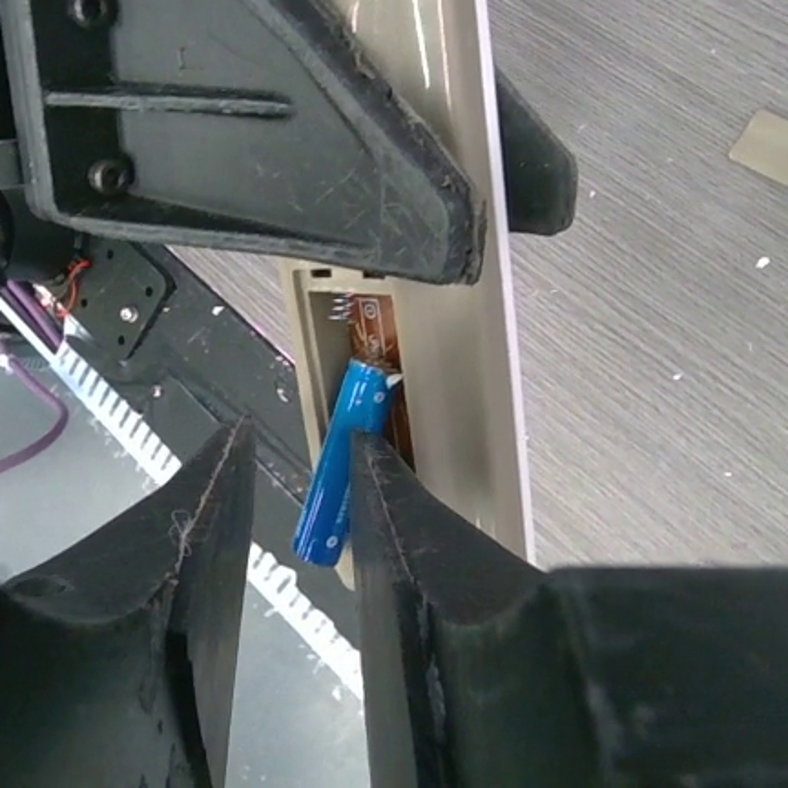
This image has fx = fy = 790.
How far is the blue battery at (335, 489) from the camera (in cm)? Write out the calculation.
True size ≈ 4.2 cm
Edges: (311, 562), (376, 367)
Apparent size = √((376 − 311)² + (562 − 367)²) = 206 px
Distance = focal length × true size ÷ apparent size = 790 × 4.2 ÷ 206 = 16.1 cm
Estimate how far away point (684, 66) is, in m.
0.354
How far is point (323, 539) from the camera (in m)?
0.156
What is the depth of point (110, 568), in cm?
7.9
